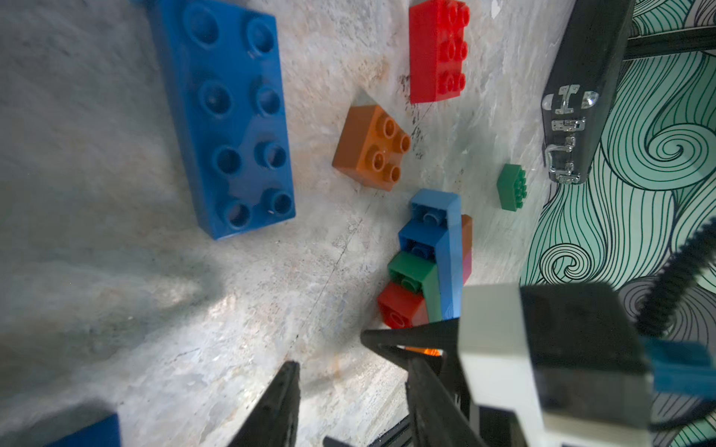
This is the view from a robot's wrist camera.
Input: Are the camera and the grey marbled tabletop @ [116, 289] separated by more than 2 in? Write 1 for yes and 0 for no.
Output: 1
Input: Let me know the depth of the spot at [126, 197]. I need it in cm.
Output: 8.0 cm.
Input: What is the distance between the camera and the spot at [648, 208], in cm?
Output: 57.1 cm.
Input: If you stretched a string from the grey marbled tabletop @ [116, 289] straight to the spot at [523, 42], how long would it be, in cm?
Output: 40.2 cm.
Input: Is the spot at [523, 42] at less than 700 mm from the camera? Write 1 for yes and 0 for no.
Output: 1
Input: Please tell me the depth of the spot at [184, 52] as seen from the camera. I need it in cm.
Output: 6.6 cm.
